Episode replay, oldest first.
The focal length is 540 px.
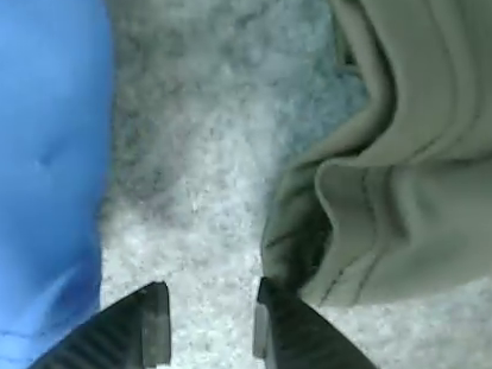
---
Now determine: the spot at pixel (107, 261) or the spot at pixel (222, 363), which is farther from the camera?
spot at pixel (222, 363)
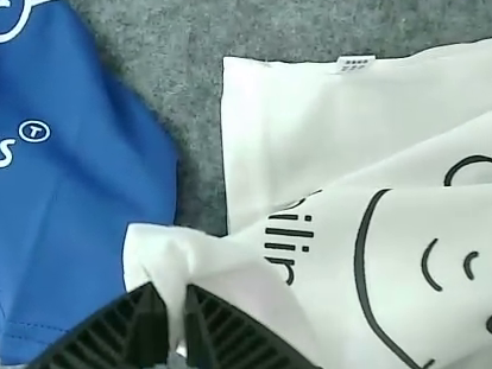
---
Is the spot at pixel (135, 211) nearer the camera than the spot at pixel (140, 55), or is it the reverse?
spot at pixel (135, 211)
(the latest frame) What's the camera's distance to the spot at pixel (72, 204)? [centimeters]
20.2
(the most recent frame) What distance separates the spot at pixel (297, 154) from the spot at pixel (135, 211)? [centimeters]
7.6
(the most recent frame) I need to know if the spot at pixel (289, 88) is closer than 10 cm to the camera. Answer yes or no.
No.
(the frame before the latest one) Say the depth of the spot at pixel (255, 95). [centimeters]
11.9
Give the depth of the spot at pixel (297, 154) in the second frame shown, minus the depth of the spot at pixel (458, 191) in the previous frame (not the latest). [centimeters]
9.9
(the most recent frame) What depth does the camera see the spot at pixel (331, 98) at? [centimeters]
24.0
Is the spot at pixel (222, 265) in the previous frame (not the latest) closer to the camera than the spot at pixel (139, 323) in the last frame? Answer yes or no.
No.
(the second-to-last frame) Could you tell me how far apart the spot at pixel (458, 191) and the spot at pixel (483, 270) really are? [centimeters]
3.2
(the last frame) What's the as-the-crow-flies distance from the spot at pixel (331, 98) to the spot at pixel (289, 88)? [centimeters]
1.9
